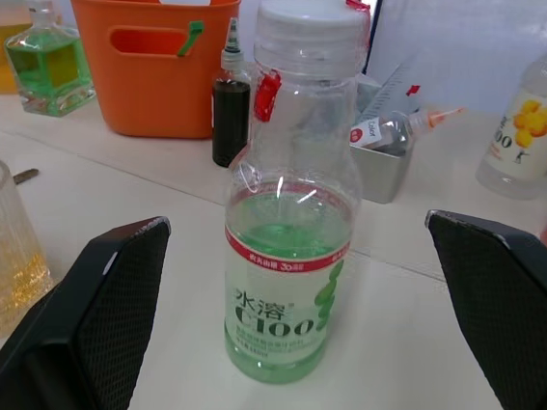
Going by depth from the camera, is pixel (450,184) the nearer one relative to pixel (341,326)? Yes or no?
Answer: No
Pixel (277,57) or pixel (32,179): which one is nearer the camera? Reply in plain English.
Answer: When pixel (277,57) and pixel (32,179) are compared by distance to the camera, the closer is pixel (277,57).
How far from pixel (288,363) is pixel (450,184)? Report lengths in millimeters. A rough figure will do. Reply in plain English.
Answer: The vector from pixel (450,184) to pixel (288,363) has a length of 289 millimeters.
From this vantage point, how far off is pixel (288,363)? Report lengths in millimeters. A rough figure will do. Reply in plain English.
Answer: The distance from the camera to pixel (288,363) is 210 millimeters.
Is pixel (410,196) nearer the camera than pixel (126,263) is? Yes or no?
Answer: No
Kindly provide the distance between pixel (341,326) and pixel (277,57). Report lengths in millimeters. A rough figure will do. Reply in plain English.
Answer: Between pixel (341,326) and pixel (277,57), the distance is 189 millimeters.
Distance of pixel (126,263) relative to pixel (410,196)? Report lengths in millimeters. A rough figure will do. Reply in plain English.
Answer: The distance of pixel (410,196) from pixel (126,263) is about 354 millimeters.
